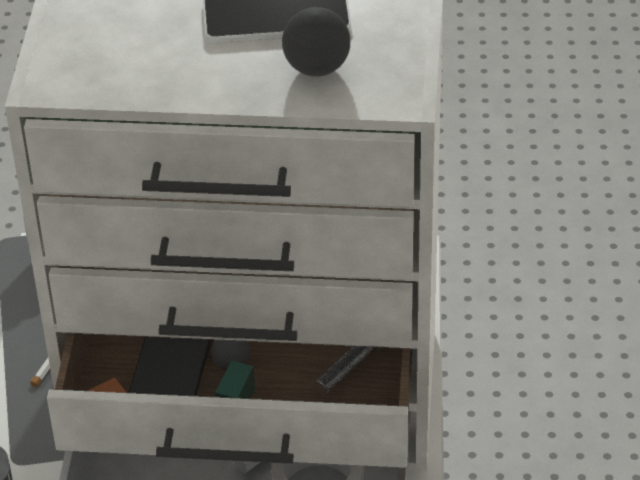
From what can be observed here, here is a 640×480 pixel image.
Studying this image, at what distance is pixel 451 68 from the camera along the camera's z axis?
3.996 metres

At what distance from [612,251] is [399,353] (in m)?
1.412

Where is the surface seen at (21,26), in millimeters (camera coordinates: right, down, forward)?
(-597, -427, 4117)

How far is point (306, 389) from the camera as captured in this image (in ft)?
7.412

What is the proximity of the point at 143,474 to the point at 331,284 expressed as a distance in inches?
14.28

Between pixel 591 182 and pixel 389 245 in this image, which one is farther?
pixel 591 182

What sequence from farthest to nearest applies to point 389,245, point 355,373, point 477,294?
point 477,294 > point 355,373 > point 389,245

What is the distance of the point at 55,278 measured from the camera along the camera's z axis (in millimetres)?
2132

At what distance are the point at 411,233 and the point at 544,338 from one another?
1487mm

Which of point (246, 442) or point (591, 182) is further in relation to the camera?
point (591, 182)

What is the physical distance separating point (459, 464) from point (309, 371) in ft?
3.525

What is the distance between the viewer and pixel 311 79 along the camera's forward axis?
78.80 inches

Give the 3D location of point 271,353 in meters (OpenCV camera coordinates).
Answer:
(-0.054, 0.127, 2.298)

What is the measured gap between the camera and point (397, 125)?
1.960 metres

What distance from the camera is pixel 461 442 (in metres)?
3.336

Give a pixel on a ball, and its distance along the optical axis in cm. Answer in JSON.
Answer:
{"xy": [230, 352], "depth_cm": 225.1}

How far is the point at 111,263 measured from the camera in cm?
211.0

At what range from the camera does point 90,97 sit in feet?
6.529
